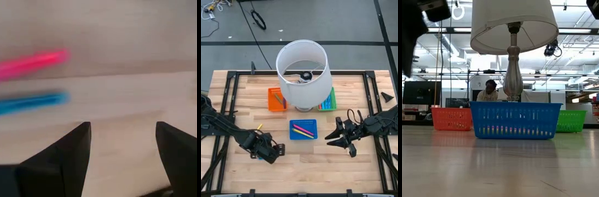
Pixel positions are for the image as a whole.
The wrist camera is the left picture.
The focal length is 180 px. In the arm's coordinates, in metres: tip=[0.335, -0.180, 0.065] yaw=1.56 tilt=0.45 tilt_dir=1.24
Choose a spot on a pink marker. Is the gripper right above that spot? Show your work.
Pink marker: pixel (0, 69)
Where the gripper would land: (89, 89)
Offset right in the image ≈ -0.065 m
Offset up in the image ≈ 0.029 m
Image right, in the arm's axes = (cos(yaw), sin(yaw)) = (cos(1.56), sin(1.56)) = (0.011, 1.000)
Image up, in the arm's axes = (-sin(yaw), cos(yaw)) = (-1.000, 0.011)
Move = offset right × image right + offset up × image up = -0.065 × (0.011, 1.000) + 0.029 × (-1.000, 0.011) = (-0.030, -0.065) m
New position = tip + move = (0.335, -0.180) + (-0.030, -0.065) = (0.305, -0.245) m
Length of the move = √((-0.030)² + (-0.065)²) = 0.072 m
Lined up (within 0.02 m)? 0.072 ≥ 0.02, so no
